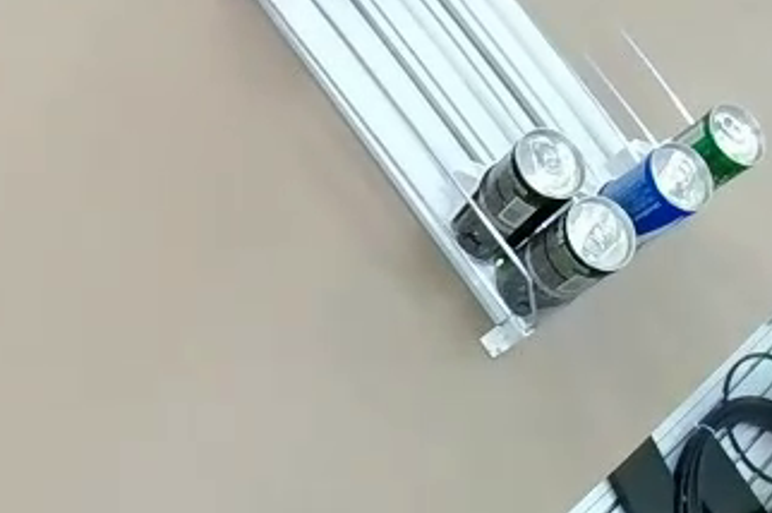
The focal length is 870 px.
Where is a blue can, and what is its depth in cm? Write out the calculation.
Position in the image: (670, 185)
Edges: (641, 161), (684, 218)
Size in the image = sqrt((684 - 641)**2 + (218 - 161)**2) = 71 px
True size ~ 4.8 cm
Distance = focal length * true size / size in the image = 870 * 4.8 / 71 = 58.8 cm
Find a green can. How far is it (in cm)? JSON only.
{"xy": [730, 137], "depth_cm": 59.4}
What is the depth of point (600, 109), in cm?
73.0
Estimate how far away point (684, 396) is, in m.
0.700
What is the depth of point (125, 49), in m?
0.580
